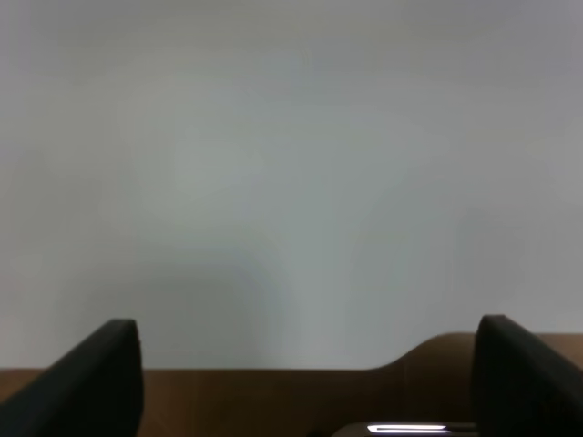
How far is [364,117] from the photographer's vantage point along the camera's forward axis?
401mm

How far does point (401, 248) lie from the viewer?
1.263 feet

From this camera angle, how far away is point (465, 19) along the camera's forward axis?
417 mm

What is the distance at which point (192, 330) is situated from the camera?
36.8cm

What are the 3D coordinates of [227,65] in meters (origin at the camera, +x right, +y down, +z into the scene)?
(-0.050, -0.114, 0.403)

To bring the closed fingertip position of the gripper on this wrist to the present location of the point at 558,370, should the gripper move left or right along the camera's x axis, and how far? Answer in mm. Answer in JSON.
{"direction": "right", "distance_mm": 42}

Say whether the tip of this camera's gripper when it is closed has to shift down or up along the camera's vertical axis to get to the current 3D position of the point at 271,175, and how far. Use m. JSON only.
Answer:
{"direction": "up", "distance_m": 0.063}

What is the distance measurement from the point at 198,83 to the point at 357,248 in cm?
16.5

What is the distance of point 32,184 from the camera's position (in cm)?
38.2

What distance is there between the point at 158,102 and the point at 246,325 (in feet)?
0.56

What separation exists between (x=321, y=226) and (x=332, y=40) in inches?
5.49

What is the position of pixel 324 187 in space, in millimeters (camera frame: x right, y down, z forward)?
(20, -25, 391)

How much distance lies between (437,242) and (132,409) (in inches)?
11.91

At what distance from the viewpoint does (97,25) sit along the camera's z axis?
403 mm

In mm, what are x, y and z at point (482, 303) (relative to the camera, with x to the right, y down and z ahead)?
(127, 56, 379)

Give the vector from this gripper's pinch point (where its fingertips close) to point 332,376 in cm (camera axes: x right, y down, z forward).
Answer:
(2.0, 7.2, 24.2)

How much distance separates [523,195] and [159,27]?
28.8cm

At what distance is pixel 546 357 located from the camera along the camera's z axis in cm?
10.1

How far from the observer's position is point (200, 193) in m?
0.39

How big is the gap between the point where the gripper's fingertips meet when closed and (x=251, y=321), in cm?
25.2

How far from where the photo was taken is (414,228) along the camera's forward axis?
15.28 inches

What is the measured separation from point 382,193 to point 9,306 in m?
0.26
